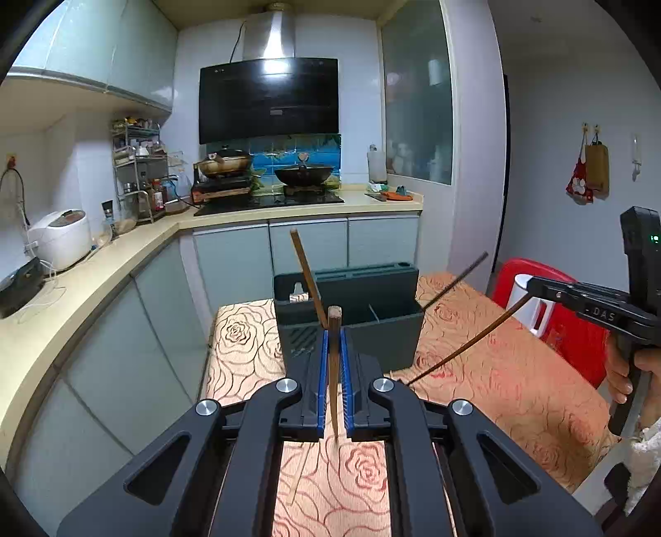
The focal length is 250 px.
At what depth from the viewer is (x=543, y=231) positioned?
156.2 cm

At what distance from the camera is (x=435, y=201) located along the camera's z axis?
1.08 meters

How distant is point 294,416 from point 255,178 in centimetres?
166.2

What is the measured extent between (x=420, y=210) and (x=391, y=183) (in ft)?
1.31

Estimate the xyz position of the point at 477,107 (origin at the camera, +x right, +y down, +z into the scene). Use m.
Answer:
(0.625, -0.702, 0.768)

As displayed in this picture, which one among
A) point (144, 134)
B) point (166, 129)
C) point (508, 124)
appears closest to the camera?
point (144, 134)

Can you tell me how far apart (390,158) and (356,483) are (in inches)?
66.52

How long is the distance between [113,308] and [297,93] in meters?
1.43

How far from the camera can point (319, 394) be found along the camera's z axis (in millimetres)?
76

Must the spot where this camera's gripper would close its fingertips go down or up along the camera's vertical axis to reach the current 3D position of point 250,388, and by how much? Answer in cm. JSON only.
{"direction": "down", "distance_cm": 14.8}

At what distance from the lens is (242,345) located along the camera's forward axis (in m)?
0.46

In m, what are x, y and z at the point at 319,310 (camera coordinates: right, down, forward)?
(-0.011, 0.043, 0.295)

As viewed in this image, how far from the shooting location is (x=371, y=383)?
3.03 inches

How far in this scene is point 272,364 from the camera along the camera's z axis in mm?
416

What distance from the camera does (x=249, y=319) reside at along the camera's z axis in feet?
1.76

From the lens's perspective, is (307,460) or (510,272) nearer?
(307,460)

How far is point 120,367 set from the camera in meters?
0.49

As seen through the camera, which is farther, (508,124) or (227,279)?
(508,124)

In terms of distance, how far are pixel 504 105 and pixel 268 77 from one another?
1287 millimetres

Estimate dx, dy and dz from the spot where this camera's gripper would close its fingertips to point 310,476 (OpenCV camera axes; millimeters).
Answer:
(-23, 208, 104)

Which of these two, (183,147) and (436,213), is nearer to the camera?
(436,213)

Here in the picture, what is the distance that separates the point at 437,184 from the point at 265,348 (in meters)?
1.02

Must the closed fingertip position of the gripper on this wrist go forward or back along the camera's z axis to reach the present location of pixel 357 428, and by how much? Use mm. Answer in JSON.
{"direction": "back", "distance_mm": 69}

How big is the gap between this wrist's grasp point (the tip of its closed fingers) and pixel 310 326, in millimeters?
188

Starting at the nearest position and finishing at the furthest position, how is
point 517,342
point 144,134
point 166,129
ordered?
point 517,342 < point 144,134 < point 166,129

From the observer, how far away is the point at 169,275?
923 mm

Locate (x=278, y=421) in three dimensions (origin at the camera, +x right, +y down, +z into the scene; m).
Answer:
(-0.015, 0.042, 0.063)
